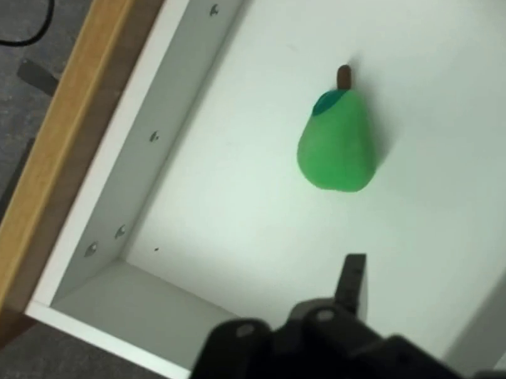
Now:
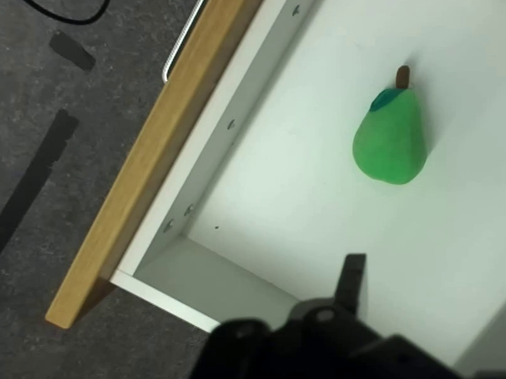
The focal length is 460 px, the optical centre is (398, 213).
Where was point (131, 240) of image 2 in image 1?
[44, 267]
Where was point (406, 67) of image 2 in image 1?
[347, 67]
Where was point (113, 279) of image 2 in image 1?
[28, 312]
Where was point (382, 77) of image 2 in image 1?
[323, 81]
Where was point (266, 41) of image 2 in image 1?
[177, 42]
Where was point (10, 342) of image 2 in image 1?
out of view
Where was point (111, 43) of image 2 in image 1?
hidden
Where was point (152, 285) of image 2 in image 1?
[77, 317]
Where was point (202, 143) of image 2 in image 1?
[114, 157]
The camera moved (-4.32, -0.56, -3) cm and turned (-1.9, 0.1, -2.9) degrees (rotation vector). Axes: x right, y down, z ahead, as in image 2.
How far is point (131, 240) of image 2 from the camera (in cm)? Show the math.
Same point in image 1: (44, 267)
Lens distortion: small
With the camera's turn undone = (44, 267) rotated by (1.9, -0.1, 2.9) degrees = (42, 234)
Disparity in x = 42 - 131 = -89 px
Pixels from centre = 42 - 398 = -356 px
Depth = (focal length * move right - pixels from centre * move ahead) / disparity = (460 * (-4.32) - (-356) * (-3)) / (-89) = (-1987.2 - 1068) / (-89) = -3055.2 / (-89) = 34.3 cm
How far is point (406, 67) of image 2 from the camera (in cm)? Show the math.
Same point in image 1: (347, 67)
Lens distortion: small
With the camera's turn undone = (347, 67) rotated by (1.9, -0.1, 2.9) degrees = (354, 48)
Disparity in x = 354 - 406 = -52 px
Pixels from centre = 354 - 398 = -44 px
Depth = (focal length * move right - pixels from centre * move ahead) / disparity = (460 * (-4.32) - (-44) * (-3)) / (-52) = (-1987.2 - 132) / (-52) = -2119.2 / (-52) = 40.8 cm
